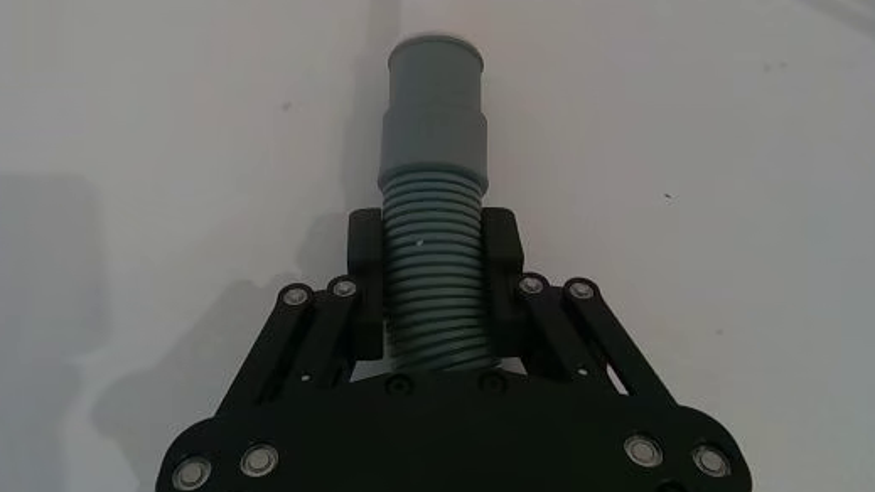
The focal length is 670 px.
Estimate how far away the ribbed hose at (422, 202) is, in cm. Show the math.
True span: about 2.3 cm
Edges: (384, 204), (482, 200)
Span in pixels = sqrt((482 - 384)^2 + (204 - 200)^2) = 98 px
Depth = focal length * true span / span in pixels = 670 * 2.3 / 98 = 15.7 cm
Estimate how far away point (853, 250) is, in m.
0.16
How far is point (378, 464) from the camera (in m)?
0.10
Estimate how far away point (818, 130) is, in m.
0.18
